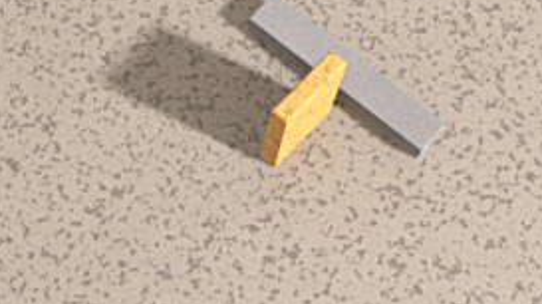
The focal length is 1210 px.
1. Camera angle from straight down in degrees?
22°.
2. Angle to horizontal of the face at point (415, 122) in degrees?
0°.
